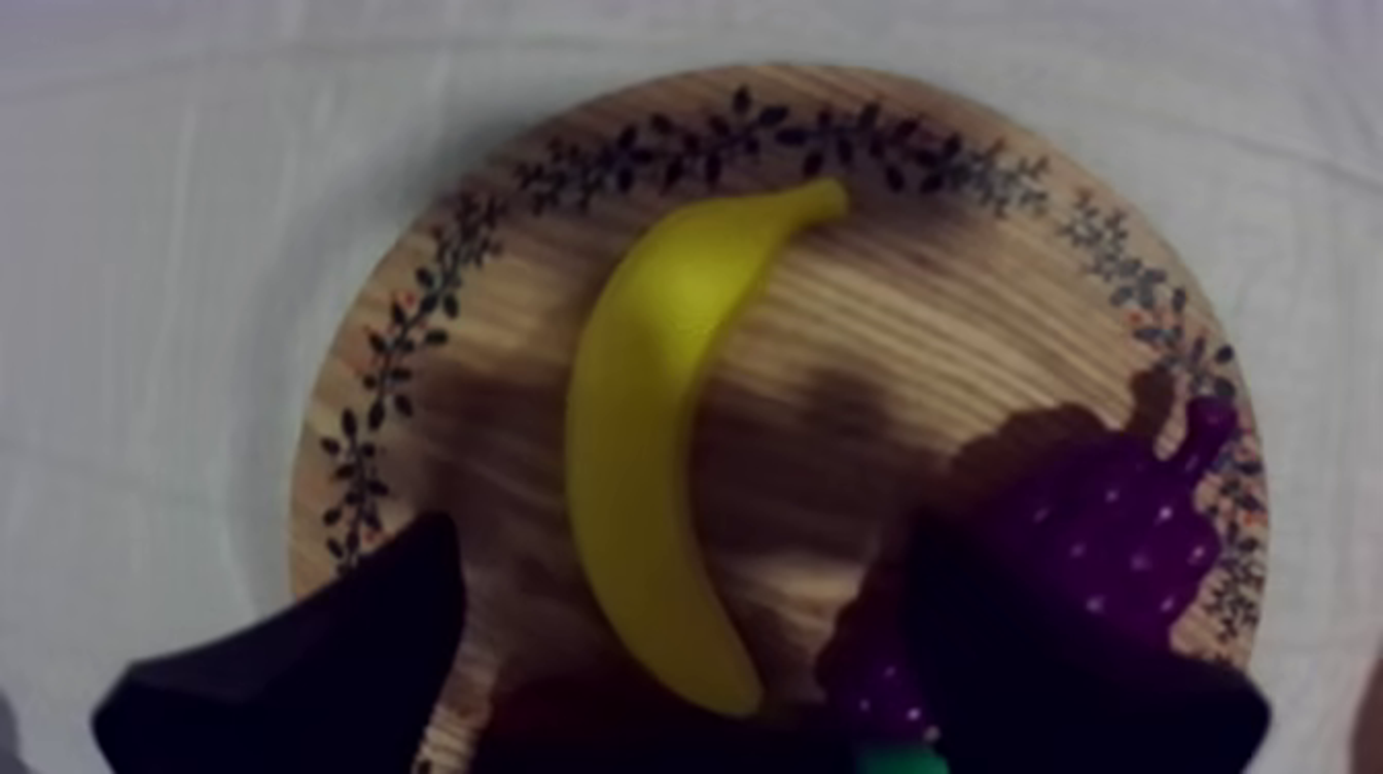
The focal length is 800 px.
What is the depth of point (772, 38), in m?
0.222
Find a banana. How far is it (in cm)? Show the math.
Location: (649, 474)
Opposite edges: (644, 666), (724, 197)
Size in pixels = √((724 - 644)² + (666 - 197)²) = 476 px
True size ≈ 12.5 cm
Distance from the camera = focal length × true size / size in pixels = 800 × 12.5 / 476 = 21.0 cm
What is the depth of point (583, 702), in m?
0.225
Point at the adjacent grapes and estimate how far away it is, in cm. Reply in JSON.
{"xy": [1091, 548], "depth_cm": 17.1}
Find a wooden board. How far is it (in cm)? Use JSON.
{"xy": [968, 268], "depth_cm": 21.1}
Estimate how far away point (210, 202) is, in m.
0.240
